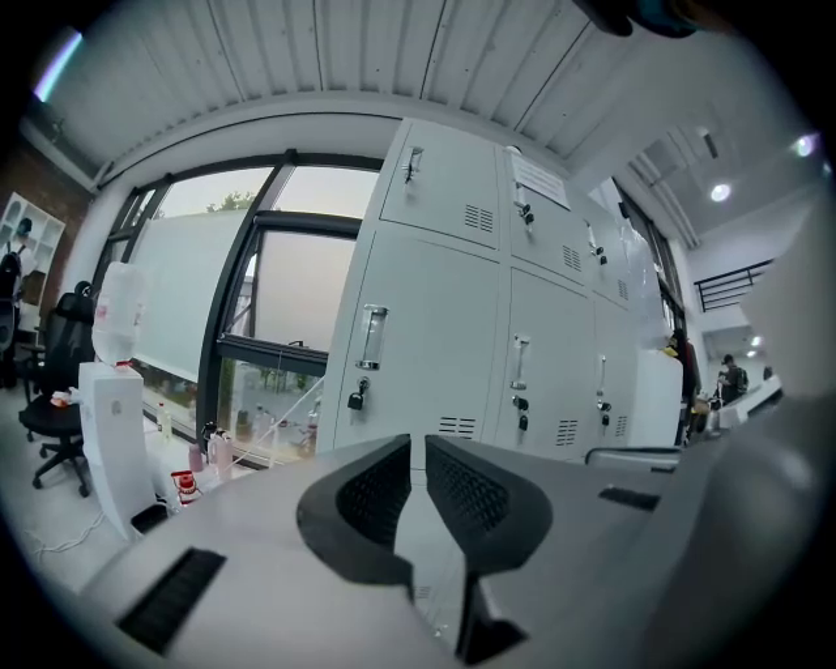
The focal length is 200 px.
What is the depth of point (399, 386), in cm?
32.5
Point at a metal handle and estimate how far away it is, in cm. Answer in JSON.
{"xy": [375, 314], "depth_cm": 33.2}
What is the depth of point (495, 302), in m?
0.375
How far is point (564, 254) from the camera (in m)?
0.435
